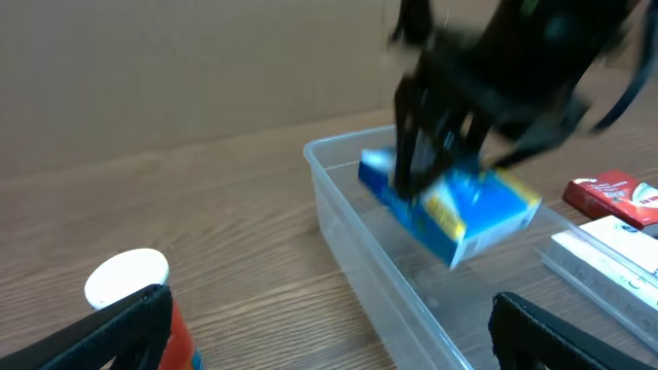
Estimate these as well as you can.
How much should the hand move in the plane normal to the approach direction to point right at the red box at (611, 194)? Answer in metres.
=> right: 0.308 and down: 0.096
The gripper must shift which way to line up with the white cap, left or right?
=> left
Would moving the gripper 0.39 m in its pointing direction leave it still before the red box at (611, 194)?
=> No.
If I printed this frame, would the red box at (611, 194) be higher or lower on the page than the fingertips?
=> Higher.
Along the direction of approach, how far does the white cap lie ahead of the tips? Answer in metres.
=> 0.051
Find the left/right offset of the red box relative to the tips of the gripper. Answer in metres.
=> right: 0.308
